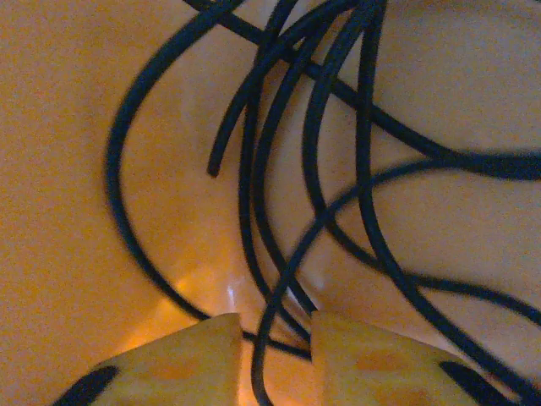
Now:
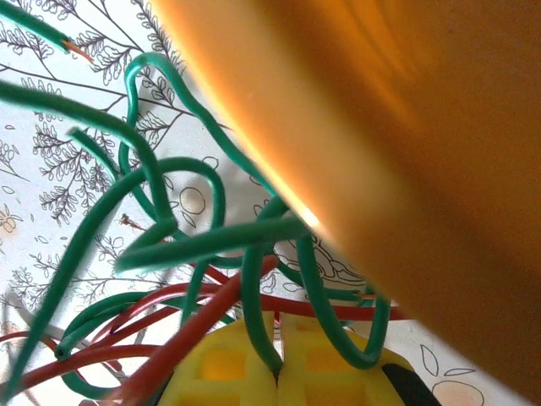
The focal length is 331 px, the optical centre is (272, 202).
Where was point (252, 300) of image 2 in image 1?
moved
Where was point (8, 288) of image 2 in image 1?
out of view
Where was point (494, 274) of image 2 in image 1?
out of view
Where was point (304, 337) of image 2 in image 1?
on the gripper
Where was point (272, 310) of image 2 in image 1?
on the gripper
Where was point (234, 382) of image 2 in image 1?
on the gripper
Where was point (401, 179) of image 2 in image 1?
out of view
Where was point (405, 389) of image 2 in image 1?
on the gripper
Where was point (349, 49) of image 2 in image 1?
out of view
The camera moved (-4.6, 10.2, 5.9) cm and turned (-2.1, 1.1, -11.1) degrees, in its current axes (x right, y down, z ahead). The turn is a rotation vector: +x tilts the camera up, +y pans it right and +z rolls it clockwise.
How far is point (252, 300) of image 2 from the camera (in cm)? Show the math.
Same point in image 1: it moved, so can't triangulate
Estimated depth ≈ 6.5 cm
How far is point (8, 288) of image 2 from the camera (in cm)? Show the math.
Same point in image 1: out of view, so can't triangulate
Estimated depth ≈ 15.5 cm
